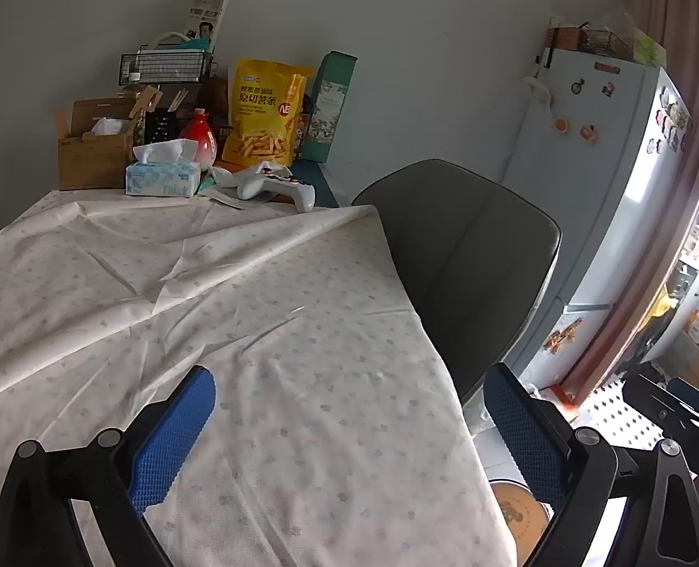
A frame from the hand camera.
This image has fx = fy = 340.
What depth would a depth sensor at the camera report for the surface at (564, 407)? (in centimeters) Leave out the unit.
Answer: 120.1
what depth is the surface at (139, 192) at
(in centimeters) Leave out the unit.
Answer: 51.6
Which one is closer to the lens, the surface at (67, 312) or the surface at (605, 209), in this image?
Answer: surface at (67, 312)
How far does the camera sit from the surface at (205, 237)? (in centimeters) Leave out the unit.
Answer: 43.6
